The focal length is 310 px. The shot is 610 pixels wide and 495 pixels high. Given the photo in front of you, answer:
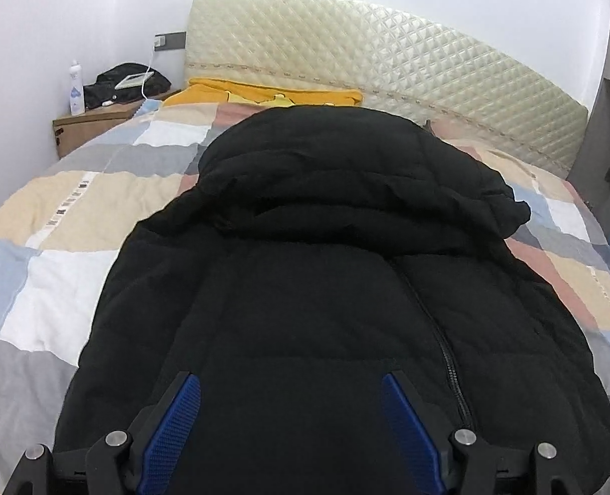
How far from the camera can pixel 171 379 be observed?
16.7 centimetres

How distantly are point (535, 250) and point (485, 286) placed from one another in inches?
15.39

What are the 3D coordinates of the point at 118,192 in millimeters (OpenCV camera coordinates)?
(-312, -104, 452)

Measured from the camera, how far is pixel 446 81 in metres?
0.966

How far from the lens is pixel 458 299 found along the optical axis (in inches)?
11.25

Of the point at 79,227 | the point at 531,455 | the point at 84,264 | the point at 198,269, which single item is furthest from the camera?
the point at 79,227

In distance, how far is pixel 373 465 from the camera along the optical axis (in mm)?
139

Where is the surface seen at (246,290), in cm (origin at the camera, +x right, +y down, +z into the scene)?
(-5.0, 3.6, 25.8)

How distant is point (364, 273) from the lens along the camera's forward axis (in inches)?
11.76

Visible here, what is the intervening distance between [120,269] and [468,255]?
1.329 ft

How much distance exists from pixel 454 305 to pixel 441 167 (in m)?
0.176

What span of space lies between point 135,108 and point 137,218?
2.538 ft

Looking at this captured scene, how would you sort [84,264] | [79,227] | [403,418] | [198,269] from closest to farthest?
[403,418] < [198,269] < [84,264] < [79,227]

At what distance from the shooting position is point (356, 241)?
341 millimetres

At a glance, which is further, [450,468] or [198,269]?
[198,269]

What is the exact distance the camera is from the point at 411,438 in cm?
7.7

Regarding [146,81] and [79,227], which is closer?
[79,227]

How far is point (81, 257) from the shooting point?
0.313 meters

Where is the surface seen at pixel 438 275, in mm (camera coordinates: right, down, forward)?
(149, 28, 322)

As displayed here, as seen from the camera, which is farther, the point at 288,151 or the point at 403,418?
the point at 288,151

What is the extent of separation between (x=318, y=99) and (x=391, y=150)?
0.687 meters

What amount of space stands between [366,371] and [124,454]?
0.551 ft

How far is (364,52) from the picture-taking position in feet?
3.145
